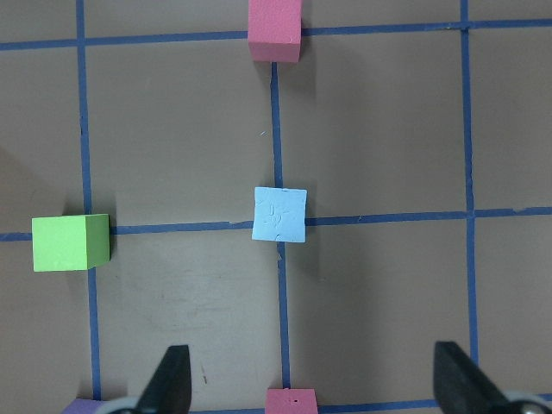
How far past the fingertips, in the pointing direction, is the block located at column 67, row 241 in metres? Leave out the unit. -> 0.276
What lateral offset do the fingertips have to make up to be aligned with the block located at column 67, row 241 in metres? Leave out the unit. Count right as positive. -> -0.245
